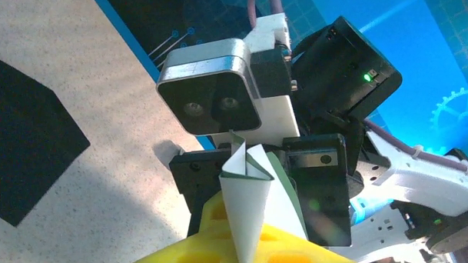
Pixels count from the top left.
find the forward offset of the envelope at (25, 139) from the fingertips along the tool axis
~26.1 cm
Compute the x-y correction (tool frame, no approach) needed to point the gripper at the folded letter at (252, 201).
right 0.2 cm, up 2.9 cm
Which way must you shift to be aligned with the envelope at (25, 139): left or right?
left
Estimate the distance between the camera and the folded letter at (252, 201).
~6.5 cm
